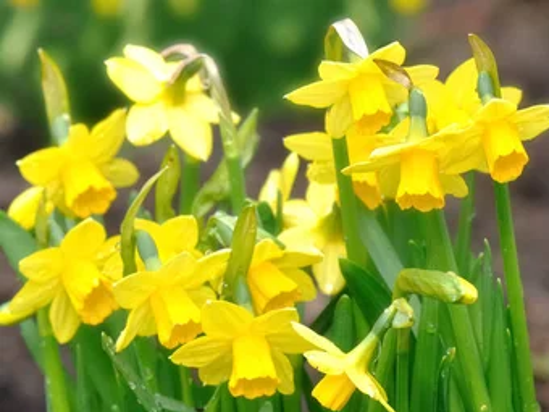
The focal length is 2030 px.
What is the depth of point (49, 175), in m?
0.884
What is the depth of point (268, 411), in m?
0.824
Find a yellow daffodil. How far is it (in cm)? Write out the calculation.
Location: (360, 91)
Edge pixels: (293, 102), (435, 67)
Size in the image = sqrt((435 - 293)^2 + (102 - 67)^2) = 146 px
Physical size: about 5.7 cm
Depth = focal length * physical size / size in the image = 2030 * 5.7 / 146 = 79.3 cm
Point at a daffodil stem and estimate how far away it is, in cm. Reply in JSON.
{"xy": [470, 361], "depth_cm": 83.5}
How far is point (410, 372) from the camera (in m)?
0.844
